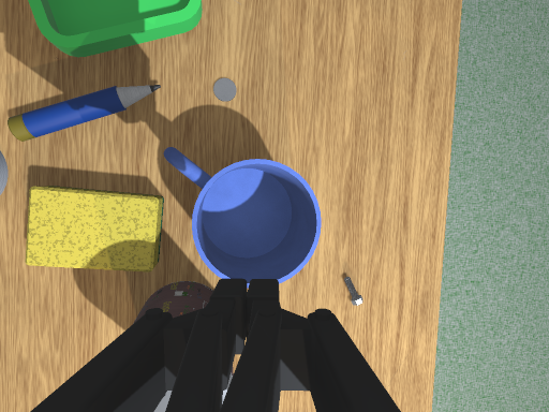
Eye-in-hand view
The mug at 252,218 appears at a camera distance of 0.293 meters.
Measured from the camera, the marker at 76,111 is 0.252 meters away.
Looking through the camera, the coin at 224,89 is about 0.284 meters away.
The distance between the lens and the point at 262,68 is 0.289 meters.
